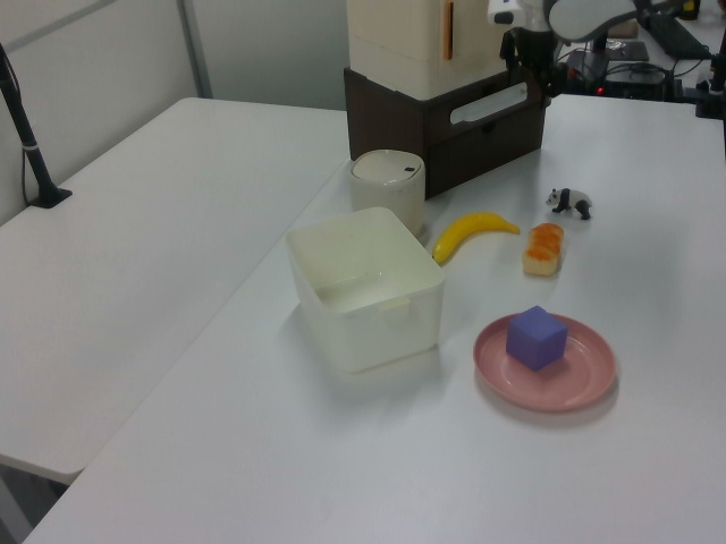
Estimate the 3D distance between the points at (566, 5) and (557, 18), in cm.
2.5
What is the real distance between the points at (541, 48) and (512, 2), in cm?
9.5
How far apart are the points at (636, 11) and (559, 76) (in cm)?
25.4
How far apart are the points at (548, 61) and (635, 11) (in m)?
0.259
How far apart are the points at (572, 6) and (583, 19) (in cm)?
2.5
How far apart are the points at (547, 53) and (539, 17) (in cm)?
8.5
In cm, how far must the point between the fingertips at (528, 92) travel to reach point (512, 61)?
6.7
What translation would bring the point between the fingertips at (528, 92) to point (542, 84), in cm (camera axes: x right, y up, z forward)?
1.0, -0.4, -7.0
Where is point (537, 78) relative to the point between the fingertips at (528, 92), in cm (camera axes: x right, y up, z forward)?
-0.1, 0.6, -7.2
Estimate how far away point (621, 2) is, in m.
0.956
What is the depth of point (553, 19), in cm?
101.7
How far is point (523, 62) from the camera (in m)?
1.262
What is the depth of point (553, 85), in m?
1.221
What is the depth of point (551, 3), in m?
1.009
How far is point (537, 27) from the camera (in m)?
1.144
